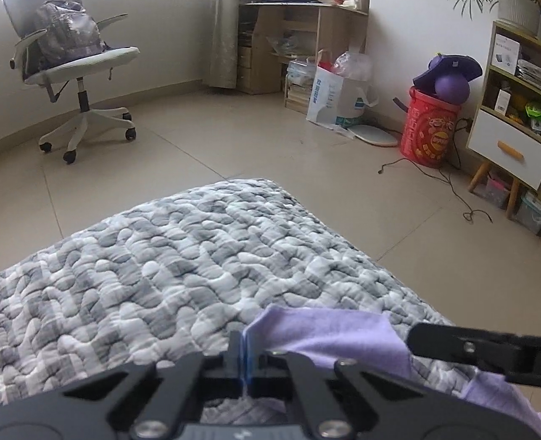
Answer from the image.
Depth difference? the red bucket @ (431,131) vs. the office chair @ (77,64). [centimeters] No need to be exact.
28 cm
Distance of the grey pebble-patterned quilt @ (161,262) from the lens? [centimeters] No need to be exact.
22 cm
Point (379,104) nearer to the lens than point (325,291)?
No
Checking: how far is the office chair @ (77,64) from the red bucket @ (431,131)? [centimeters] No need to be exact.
162 cm
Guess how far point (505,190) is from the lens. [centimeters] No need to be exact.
115 cm
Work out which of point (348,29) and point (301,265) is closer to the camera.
Point (301,265)
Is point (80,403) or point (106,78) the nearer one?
Point (80,403)
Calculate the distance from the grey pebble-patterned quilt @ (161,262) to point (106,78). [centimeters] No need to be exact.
207 cm
